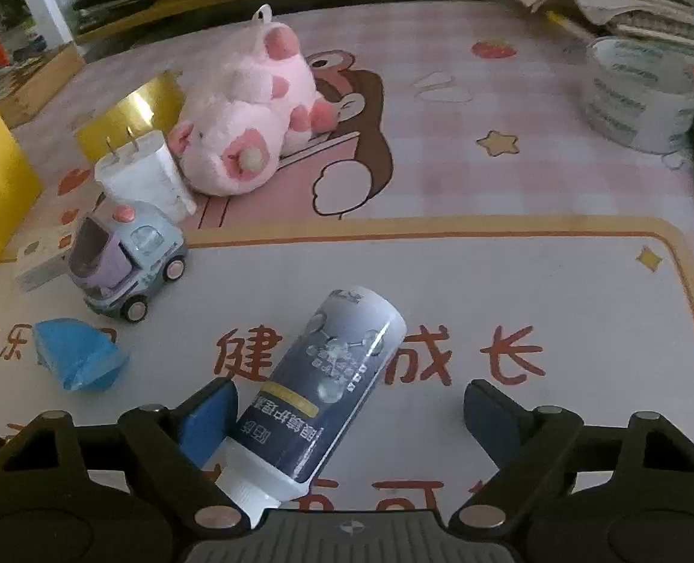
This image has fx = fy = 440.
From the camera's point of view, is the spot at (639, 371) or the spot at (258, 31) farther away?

The spot at (258, 31).

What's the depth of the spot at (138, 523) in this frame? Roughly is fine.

51 millimeters.

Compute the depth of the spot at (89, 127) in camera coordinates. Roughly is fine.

235 millimeters.

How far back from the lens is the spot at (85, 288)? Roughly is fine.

189 millimeters.

